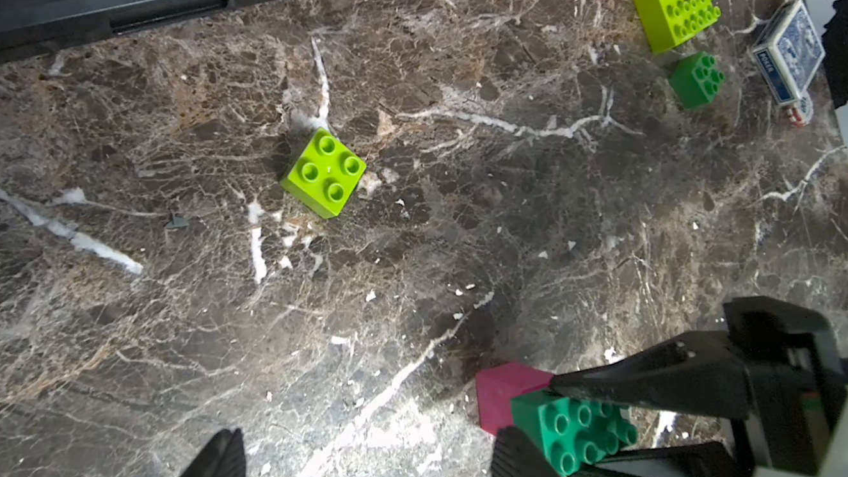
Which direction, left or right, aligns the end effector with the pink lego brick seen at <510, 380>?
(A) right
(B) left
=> A
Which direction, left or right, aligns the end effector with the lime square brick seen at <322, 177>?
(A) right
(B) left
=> B
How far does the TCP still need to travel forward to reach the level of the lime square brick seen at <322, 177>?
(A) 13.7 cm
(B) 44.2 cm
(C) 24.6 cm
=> A
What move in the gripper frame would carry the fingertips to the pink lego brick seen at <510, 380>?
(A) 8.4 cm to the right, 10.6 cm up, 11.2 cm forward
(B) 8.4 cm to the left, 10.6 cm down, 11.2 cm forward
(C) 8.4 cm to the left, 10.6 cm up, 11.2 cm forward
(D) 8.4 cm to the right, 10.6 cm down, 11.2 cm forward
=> D
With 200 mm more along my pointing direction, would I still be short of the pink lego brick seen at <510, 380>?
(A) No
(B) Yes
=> A
